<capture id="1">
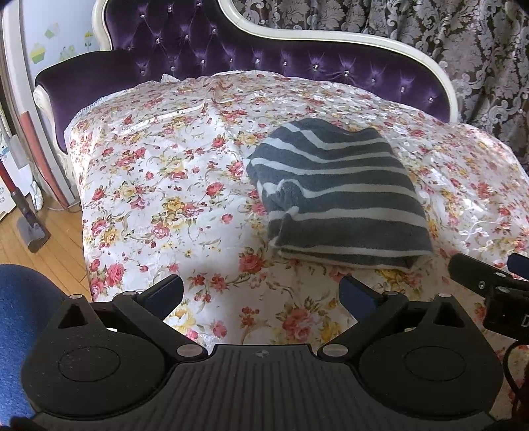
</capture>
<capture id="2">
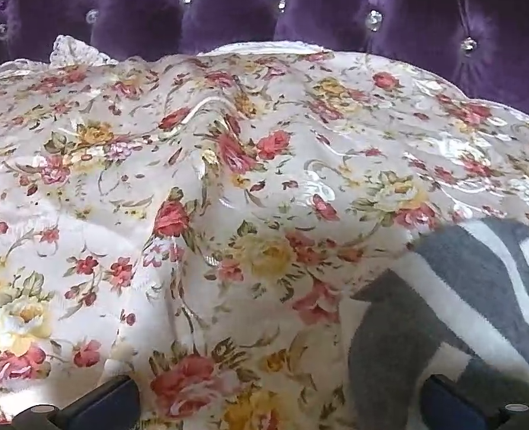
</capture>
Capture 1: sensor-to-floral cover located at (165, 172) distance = 32.3 centimeters
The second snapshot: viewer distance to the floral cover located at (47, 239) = 18.9 centimeters
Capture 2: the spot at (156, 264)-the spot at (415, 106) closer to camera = The spot at (156, 264)
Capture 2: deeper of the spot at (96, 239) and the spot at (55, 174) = The spot at (55, 174)
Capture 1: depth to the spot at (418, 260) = 19.9 centimeters
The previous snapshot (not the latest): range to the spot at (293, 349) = 6.2 centimeters
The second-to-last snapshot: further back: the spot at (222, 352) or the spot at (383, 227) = The spot at (383, 227)
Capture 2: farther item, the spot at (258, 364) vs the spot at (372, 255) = The spot at (372, 255)
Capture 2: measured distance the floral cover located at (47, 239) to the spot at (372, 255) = 14.8 centimeters
